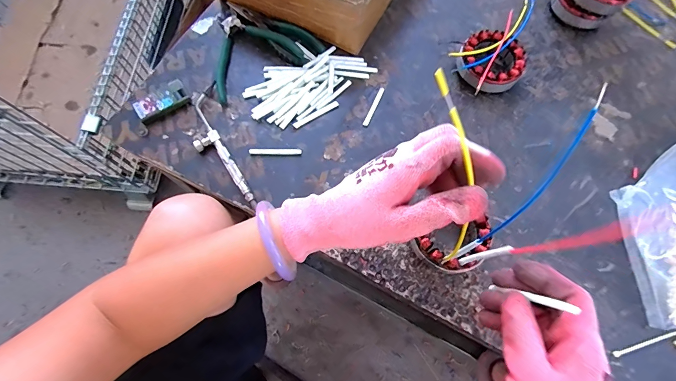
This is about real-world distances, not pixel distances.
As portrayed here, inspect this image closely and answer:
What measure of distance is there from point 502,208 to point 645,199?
133 mm

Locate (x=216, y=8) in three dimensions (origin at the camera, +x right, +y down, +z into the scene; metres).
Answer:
(-0.177, -0.265, 0.500)

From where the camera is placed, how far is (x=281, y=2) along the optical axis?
0.457 meters

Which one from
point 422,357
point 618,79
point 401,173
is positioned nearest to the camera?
point 401,173

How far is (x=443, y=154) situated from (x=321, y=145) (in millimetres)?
229

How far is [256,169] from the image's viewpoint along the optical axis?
42.7 centimetres

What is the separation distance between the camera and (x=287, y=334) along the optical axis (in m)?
0.882

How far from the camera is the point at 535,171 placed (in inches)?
17.05

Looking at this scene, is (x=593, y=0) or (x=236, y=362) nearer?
(x=236, y=362)

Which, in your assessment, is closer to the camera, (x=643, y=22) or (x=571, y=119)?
(x=571, y=119)

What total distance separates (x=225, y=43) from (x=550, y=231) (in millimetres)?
486

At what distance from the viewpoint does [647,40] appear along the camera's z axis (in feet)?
1.661

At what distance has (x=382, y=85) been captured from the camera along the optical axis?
1.543ft

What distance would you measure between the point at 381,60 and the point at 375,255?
27.6cm

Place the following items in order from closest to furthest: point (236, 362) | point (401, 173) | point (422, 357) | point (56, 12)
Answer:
point (401, 173) → point (236, 362) → point (422, 357) → point (56, 12)

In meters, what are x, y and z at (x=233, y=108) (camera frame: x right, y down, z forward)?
(-0.138, -0.108, 0.452)

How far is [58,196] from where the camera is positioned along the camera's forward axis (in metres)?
0.998

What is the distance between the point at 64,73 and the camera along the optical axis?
100.9cm

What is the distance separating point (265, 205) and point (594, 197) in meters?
0.403

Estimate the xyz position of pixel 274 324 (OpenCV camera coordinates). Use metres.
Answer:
(-0.164, 0.348, 0.889)

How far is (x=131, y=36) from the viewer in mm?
757

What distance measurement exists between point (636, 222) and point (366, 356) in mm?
680
